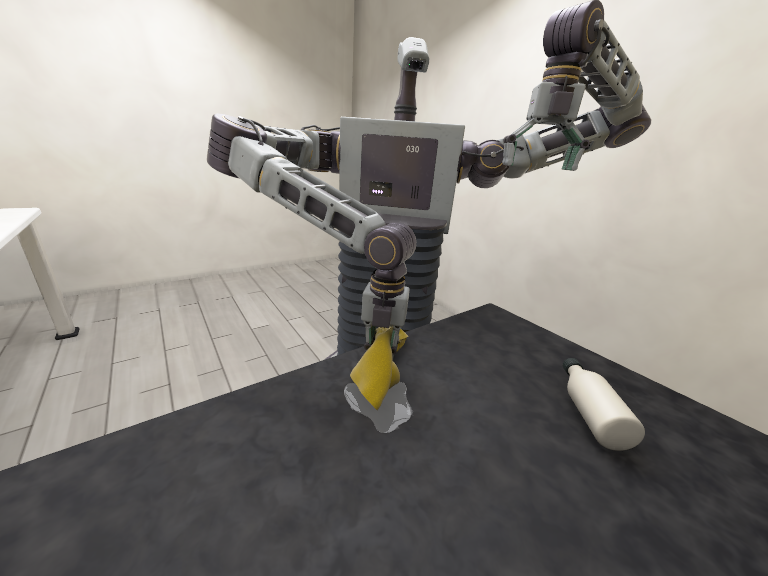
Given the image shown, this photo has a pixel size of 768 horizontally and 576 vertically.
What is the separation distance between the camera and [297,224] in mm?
3130

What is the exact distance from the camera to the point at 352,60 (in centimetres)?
286.3

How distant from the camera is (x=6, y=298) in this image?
6.928ft

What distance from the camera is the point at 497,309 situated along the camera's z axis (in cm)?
92.5

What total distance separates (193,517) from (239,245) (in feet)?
9.294

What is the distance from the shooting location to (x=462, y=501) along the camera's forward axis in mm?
400

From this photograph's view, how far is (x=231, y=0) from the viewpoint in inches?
87.71

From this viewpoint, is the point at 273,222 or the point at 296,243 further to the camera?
the point at 296,243

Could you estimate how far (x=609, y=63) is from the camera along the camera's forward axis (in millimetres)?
606

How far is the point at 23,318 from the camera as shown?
1.992 m

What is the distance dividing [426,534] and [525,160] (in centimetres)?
86.0

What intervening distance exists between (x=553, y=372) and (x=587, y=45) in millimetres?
619

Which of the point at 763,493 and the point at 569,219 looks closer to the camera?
the point at 763,493

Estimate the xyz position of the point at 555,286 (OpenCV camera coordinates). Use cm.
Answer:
(99.6, -0.9, 179.3)

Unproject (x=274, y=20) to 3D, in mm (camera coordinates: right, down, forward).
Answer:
(-857, -2094, 2416)

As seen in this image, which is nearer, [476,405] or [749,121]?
[476,405]

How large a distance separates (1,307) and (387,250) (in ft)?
10.022

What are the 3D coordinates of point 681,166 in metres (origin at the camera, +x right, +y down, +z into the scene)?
(1.237, -0.505, 1.283)

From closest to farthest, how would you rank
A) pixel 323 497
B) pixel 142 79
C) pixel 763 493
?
pixel 323 497 → pixel 763 493 → pixel 142 79

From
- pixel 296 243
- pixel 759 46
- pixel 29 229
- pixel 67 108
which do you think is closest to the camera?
pixel 759 46

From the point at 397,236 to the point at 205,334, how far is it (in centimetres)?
192.2

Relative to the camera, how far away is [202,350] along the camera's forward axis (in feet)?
5.981

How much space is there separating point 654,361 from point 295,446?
69.27 inches
